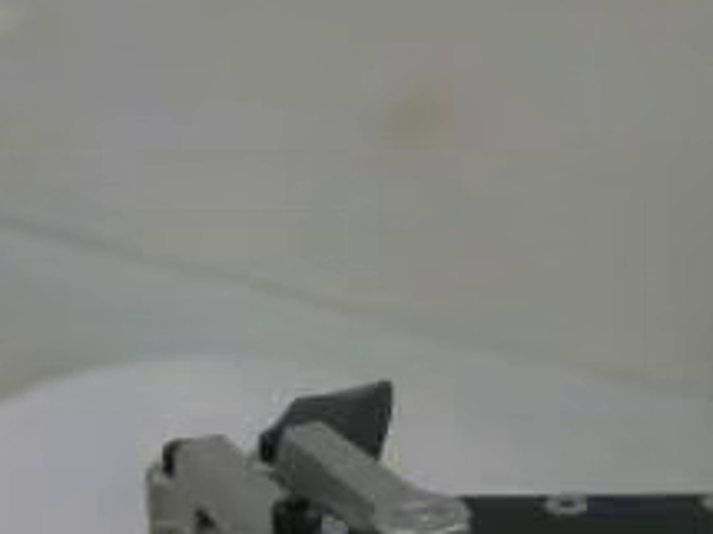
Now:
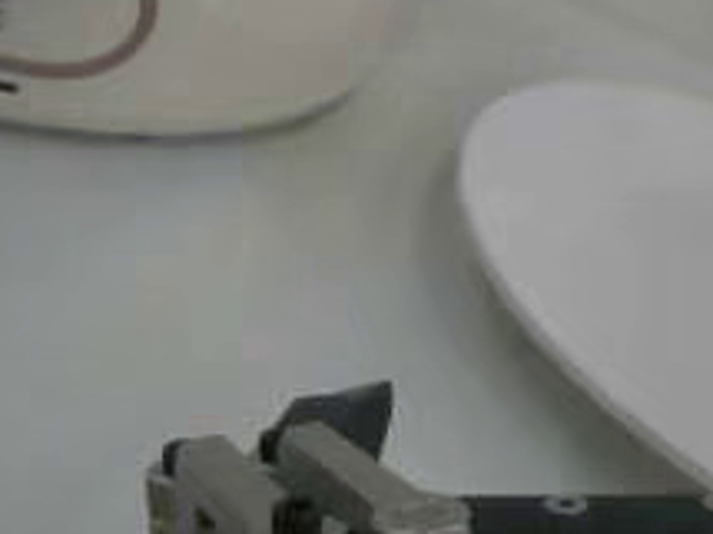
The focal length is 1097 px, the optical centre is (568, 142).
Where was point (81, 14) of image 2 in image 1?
out of view
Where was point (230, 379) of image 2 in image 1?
out of view
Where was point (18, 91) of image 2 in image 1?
out of view
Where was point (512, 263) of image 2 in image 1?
out of view
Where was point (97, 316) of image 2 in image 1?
out of view
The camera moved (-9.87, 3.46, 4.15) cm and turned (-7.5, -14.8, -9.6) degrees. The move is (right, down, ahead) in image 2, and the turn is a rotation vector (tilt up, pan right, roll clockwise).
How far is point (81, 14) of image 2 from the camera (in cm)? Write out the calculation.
Same point in image 1: out of view, so can't triangulate
Depth by eye ~ 34.0 cm
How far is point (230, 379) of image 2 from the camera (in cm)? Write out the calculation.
Same point in image 1: out of view, so can't triangulate
Depth by eye ~ 30.0 cm
